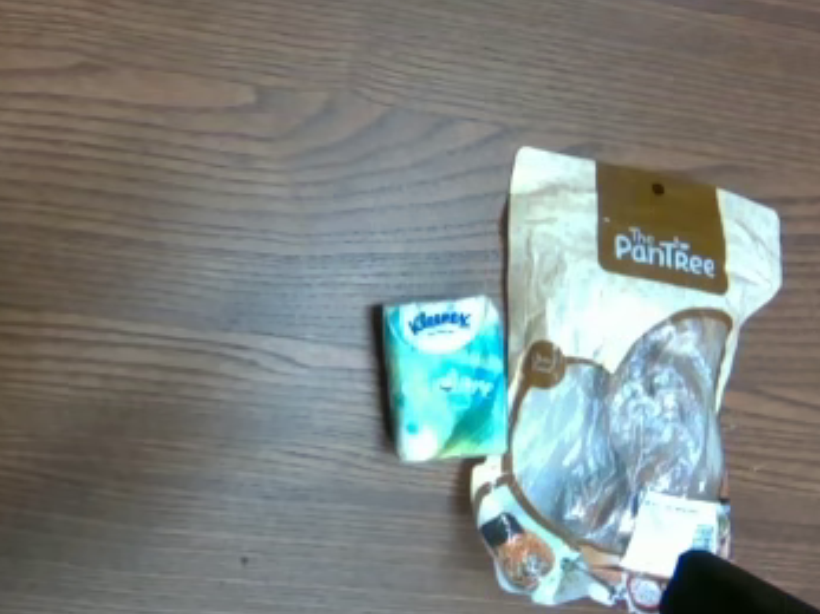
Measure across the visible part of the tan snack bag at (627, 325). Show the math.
True span ≈ 21.9 cm
Edges: (577, 595), (656, 175)
Span in the image = √((656 − 577)² + (595 − 175)²) = 427 px
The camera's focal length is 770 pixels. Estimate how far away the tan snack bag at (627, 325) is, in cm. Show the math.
Depth = focal length × true span / span in the image = 770 × 21.9 / 427 = 39.5 cm
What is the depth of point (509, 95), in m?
0.403
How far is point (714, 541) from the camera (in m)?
0.377
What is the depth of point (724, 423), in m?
0.415
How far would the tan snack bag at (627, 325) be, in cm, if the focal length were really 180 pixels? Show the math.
Depth = focal length × true span / span in the image = 180 × 21.9 / 427 = 9.2 cm
